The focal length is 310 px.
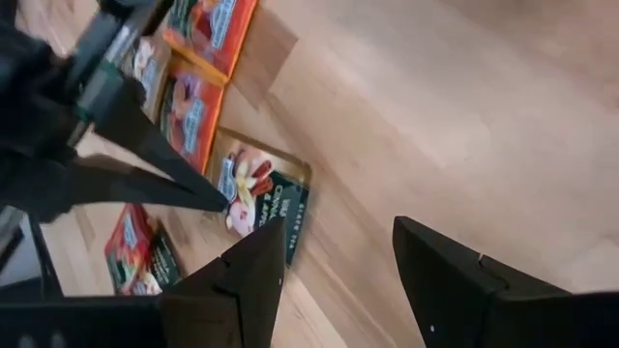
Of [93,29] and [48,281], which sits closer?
[93,29]

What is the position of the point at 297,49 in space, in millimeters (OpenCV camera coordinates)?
(-9, -60, 150)

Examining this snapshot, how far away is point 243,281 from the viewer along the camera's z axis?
2.46 inches

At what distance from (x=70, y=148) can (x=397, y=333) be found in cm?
16.7

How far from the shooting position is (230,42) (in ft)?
0.558

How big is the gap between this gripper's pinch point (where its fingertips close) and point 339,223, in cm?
3.3

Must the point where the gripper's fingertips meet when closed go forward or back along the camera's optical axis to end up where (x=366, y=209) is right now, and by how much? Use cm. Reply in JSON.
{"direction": "forward", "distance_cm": 2.4}

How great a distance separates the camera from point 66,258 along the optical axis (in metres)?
0.357

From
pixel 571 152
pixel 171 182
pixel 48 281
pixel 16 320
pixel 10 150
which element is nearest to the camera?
pixel 16 320

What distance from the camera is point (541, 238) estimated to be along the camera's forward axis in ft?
0.322

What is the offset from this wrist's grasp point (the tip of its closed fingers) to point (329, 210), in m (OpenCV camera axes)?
(-0.004, -0.002, 0.035)

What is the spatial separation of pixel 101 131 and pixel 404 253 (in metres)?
0.145

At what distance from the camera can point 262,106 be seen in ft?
0.543

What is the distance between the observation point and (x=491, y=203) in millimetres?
106

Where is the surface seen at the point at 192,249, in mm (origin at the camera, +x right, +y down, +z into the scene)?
(-82, 51, 209)

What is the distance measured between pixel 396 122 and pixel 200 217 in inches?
5.54

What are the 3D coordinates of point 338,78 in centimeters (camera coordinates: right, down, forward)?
(1.0, -4.2, 13.8)

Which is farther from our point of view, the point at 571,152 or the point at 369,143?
the point at 369,143

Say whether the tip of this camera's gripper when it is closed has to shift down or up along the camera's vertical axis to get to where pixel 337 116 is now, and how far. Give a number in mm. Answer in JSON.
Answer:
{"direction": "up", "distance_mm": 44}

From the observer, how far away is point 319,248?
149 mm

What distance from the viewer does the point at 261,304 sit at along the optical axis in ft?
0.243

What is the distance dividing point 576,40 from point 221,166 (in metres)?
0.165

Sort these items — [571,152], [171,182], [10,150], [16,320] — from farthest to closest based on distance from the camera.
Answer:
[171,182] > [10,150] > [571,152] > [16,320]

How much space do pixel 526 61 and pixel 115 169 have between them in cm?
17.7

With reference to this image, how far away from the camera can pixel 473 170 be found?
0.356 ft

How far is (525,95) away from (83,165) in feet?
0.595

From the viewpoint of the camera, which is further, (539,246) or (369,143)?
(369,143)
